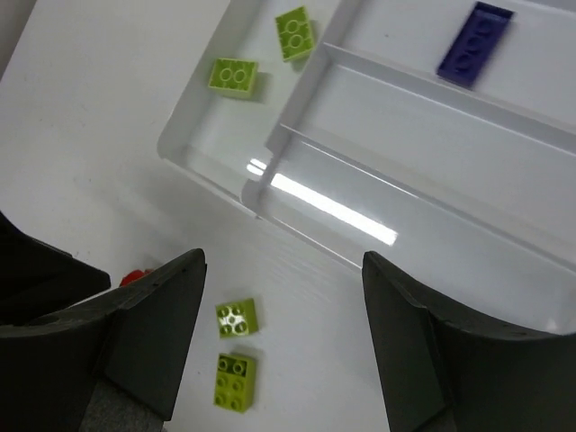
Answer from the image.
| the yellow-green lego located at <237, 369> width across | 3.5 centimeters |
| the yellow-green lego located at <237, 369> distance from lens | 31.9 centimeters |
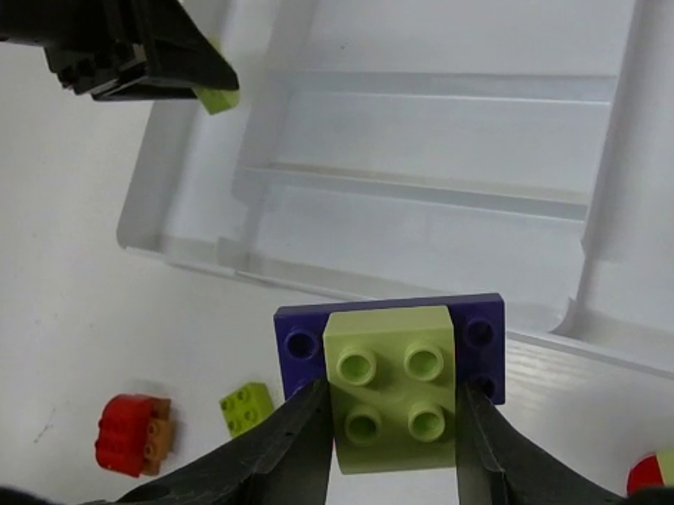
| the yellow-green lego located at <389, 359> distance from lens | 13.6 centimeters |
